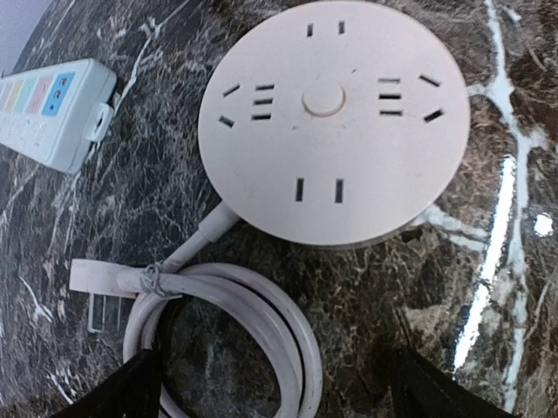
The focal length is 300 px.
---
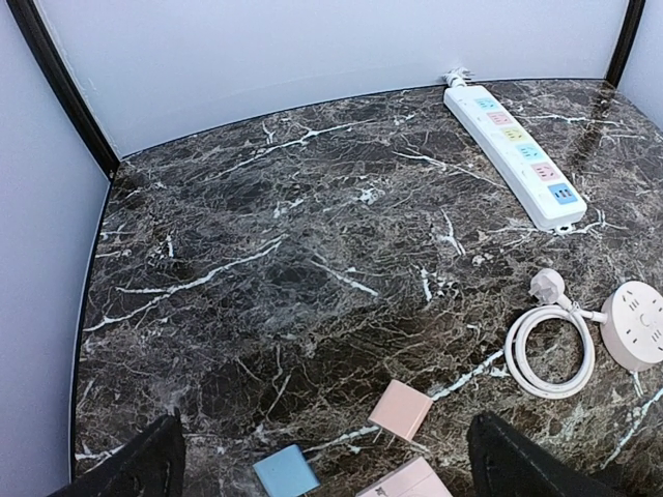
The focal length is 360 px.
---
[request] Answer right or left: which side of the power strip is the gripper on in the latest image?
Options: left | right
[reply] left
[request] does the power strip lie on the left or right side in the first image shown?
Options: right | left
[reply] left
